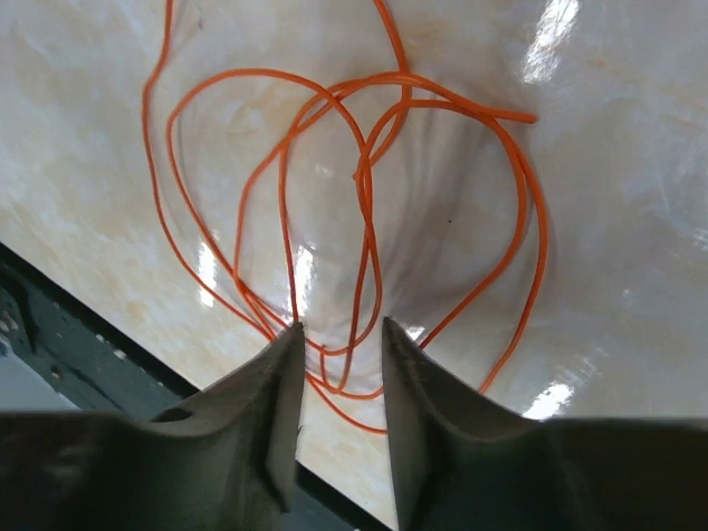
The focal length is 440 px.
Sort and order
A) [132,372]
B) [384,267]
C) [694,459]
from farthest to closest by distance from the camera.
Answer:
[132,372] → [384,267] → [694,459]

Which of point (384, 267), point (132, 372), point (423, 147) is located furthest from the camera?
point (132, 372)

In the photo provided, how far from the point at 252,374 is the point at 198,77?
0.109 metres

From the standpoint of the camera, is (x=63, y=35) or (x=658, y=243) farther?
(x=63, y=35)

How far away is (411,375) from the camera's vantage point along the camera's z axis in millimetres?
95

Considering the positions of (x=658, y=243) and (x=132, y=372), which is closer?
(x=658, y=243)

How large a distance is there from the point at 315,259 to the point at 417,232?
43 mm

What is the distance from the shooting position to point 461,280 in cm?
13.4

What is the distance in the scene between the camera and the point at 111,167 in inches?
7.84

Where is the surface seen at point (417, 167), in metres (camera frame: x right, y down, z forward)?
(0.018, -0.028, 0.125)

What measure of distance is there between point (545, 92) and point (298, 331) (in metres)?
0.093

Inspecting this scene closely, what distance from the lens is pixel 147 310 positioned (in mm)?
242

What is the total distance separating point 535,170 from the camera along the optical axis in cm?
10.9

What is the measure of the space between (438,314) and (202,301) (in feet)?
0.396

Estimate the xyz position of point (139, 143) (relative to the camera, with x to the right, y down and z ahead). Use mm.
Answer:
(-89, -51, 181)

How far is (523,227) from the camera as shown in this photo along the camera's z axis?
0.384 ft

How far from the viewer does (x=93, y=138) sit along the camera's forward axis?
196 mm

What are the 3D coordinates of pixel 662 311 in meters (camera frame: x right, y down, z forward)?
(0.078, 0.012, 0.109)

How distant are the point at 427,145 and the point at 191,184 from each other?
4.04 inches

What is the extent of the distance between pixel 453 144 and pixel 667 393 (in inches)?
3.51

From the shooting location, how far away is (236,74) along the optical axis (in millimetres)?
142

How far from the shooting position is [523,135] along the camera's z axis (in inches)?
4.21

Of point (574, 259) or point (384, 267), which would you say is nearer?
point (574, 259)
